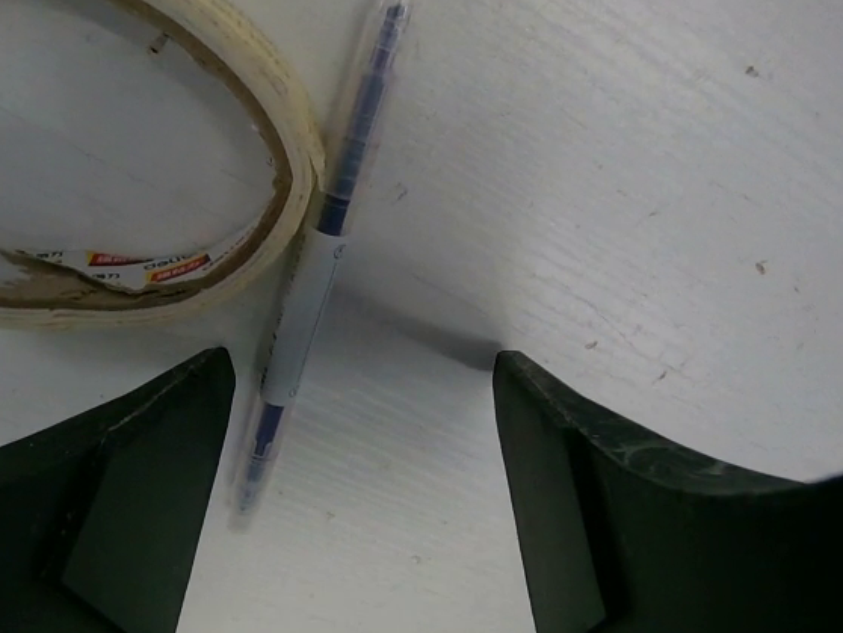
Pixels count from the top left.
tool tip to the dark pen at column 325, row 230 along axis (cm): 0.9
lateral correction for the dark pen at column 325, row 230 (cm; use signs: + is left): 0.7
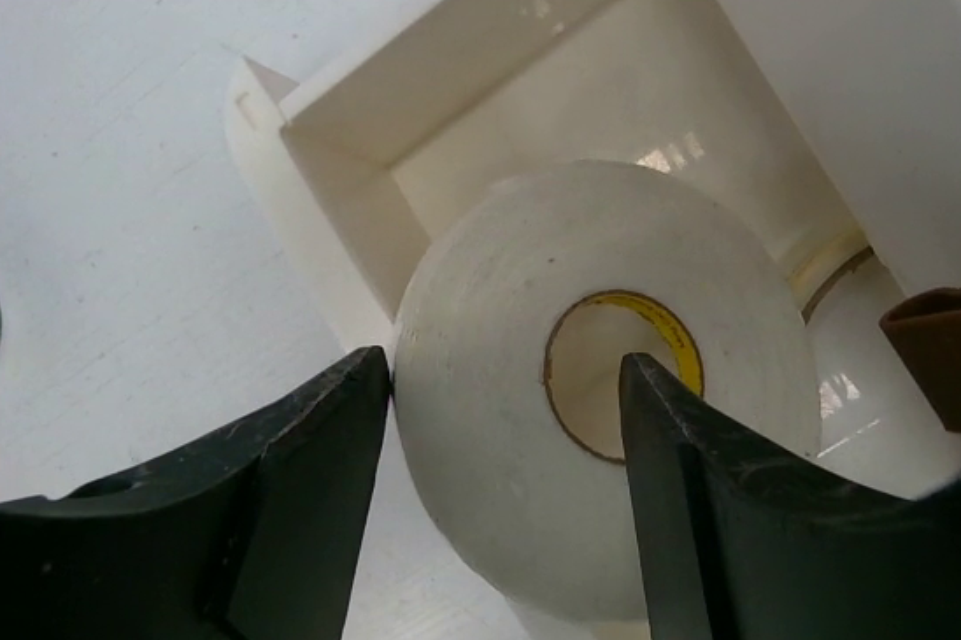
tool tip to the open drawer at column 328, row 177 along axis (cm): 5.3
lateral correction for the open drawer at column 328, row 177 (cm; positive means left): 4.6
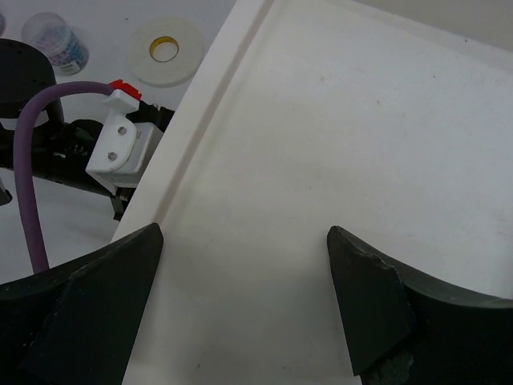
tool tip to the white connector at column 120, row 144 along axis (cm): 7.6
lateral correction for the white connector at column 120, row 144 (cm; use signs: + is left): 8.5
